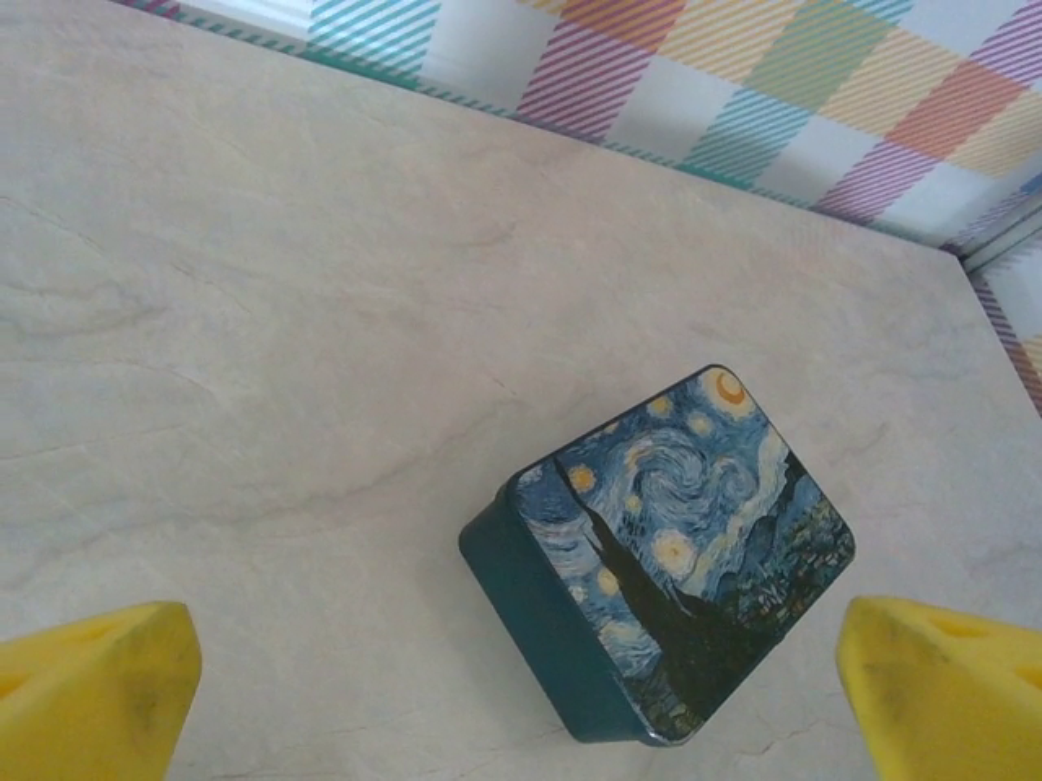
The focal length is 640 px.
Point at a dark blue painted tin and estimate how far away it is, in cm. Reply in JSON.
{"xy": [656, 552], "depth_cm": 29.1}
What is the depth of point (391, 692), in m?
0.289
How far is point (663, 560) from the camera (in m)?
0.290
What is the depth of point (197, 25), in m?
0.458
